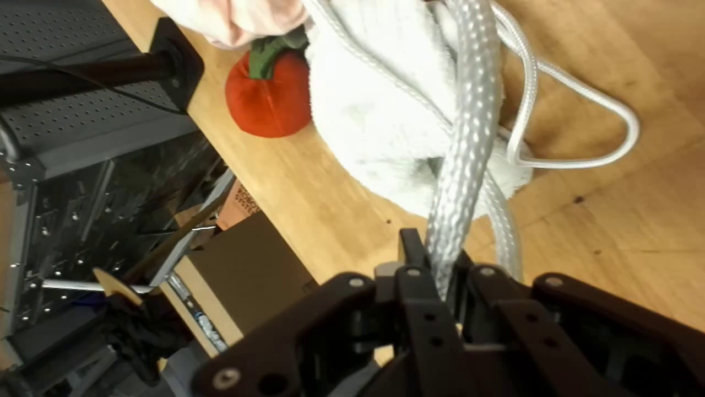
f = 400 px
<question>Determine the distance from the spot at pixel (252, 312) to the spot at pixel (577, 360). In mm, please. Just the number.</question>
<answer>829</answer>
<question>the depth at the spot at pixel (336, 241) in mm? Just the number.</question>
<answer>442</answer>
<question>What distance separates the spot at pixel (107, 167) from the camera in mm? Just the number.</question>
<answer>1090</answer>
<question>Checking: how far is the spot at pixel (577, 360) from my camera right now in mm? Just the number.</question>
<answer>82</answer>
<question>Depth of the spot at pixel (252, 312) from the viewer in mm? Just the number.</question>
<answer>844</answer>
